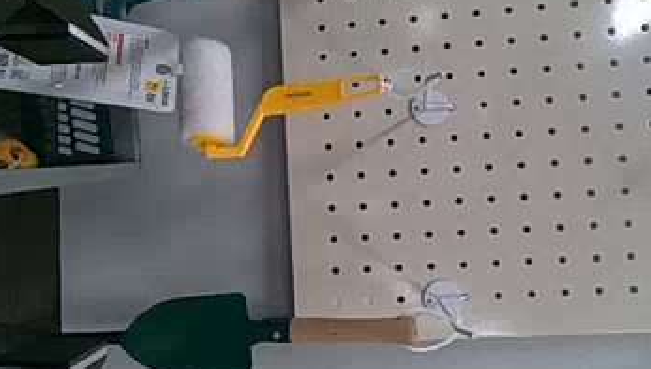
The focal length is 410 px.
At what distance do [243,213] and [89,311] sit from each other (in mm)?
199

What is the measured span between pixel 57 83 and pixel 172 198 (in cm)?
17.5

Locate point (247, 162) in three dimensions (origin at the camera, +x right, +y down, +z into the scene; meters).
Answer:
(-0.082, -0.022, 0.421)

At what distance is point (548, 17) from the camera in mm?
391

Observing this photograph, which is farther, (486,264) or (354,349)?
(354,349)

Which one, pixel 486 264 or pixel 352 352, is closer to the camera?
pixel 486 264

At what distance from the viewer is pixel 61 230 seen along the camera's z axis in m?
0.425

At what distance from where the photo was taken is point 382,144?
38.6 cm

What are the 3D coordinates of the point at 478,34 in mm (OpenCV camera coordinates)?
(141, -139, 392)

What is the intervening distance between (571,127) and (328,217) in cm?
23.3

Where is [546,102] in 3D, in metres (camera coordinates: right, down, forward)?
(0.200, -0.074, 0.384)

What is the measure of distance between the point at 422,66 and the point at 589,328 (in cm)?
27.8

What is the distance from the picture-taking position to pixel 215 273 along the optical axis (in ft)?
1.353

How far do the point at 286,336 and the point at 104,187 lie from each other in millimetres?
276

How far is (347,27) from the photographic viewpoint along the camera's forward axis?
0.398 m

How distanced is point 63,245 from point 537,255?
18.82 inches

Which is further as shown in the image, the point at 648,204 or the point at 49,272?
the point at 49,272

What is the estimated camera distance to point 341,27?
398mm

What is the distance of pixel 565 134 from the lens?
1.249ft

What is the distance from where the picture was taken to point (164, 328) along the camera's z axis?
284 mm

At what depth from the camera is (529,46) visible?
389mm
